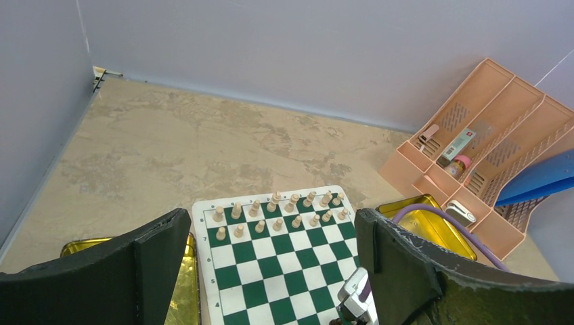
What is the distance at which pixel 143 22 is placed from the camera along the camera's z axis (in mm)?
628

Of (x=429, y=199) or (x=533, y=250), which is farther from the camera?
(x=533, y=250)

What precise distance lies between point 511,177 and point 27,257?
0.987 meters

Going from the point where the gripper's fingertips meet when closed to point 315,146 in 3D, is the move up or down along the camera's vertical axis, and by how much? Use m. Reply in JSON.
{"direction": "up", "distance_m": 0.073}

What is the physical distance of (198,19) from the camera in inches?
24.90

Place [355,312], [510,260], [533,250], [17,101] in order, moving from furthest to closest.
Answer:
[533,250]
[510,260]
[17,101]
[355,312]

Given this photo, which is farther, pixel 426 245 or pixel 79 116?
pixel 79 116

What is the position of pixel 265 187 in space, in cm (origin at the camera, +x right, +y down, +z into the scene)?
(-5.4, 4.7, 61.4)

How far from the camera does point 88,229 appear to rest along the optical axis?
45.7cm

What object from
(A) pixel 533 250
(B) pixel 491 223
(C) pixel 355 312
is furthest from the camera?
(A) pixel 533 250

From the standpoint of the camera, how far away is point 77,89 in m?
0.619

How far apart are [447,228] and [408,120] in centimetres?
38.9

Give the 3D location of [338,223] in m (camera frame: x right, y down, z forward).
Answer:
(0.099, 0.122, 0.610)

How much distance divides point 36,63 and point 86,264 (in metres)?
0.581

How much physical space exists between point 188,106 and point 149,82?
118 mm

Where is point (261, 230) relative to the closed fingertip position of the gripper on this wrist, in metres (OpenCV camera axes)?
(-0.048, 0.096, 0.394)

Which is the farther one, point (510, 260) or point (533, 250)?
point (533, 250)

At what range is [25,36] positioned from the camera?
44.4 centimetres

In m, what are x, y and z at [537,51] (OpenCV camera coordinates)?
(0.653, -0.300, 0.762)

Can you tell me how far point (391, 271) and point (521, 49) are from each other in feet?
3.050

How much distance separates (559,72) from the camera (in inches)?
31.24

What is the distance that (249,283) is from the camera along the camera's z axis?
475 millimetres

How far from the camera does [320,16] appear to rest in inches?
25.55

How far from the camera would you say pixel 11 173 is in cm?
44.5

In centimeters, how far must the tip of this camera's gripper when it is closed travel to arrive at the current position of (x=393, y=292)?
6.9

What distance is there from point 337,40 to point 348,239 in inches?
18.18

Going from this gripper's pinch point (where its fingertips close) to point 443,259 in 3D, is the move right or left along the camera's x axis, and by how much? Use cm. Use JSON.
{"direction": "right", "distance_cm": 5.4}
